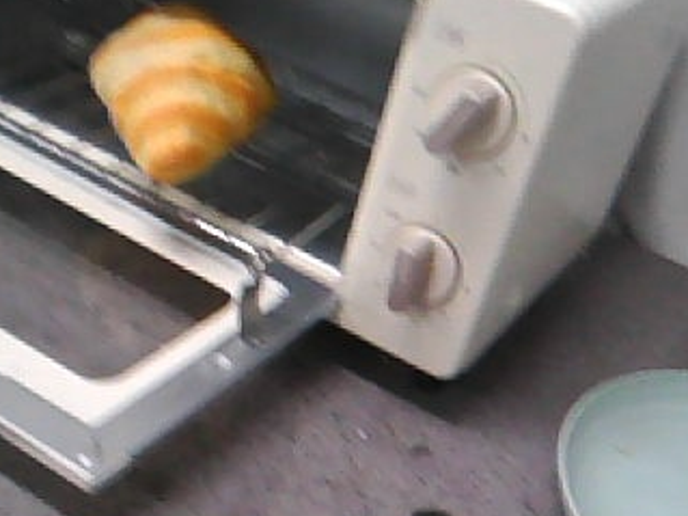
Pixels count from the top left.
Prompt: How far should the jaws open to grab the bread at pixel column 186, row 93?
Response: about 0.071m

